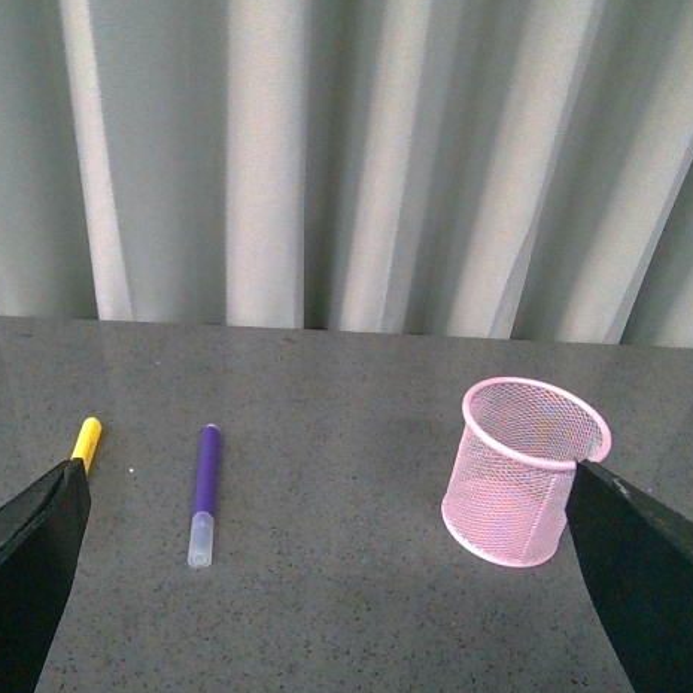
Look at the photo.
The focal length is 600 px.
<question>If the hand keeps moving straight where it points, how far until the fingertips are level with the upright pink cup? Tell me briefly.</question>
<answer>190 millimetres in the pointing direction.</answer>
<question>If the end effector travels 100 millimetres straight along where it's pointed, does it stop short of the yellow marker? Reply YES or NO.</question>
<answer>YES</answer>
<question>Determine the lateral and vertical displacement of the end effector required to align it with the purple pen in the gripper's own frame. Answer in a sentence.</question>
<answer>Shift it 54 millimetres to the left and 230 millimetres down.</answer>
<question>left shift needed to align gripper with the upright pink cup? Reply YES or NO.</question>
<answer>NO</answer>
<question>Side of the yellow marker with respect to the end effector: left or right? Answer in a sentence.</question>
<answer>For the yellow marker, it's left.</answer>
